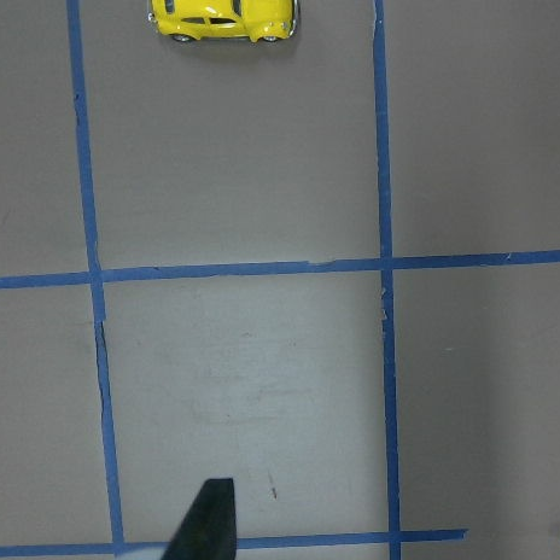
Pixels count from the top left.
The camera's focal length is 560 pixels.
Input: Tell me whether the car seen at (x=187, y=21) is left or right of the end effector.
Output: Left
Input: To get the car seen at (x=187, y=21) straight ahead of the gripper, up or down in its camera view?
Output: Up
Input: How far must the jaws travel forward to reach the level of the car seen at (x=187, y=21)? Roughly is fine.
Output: 29 centimetres
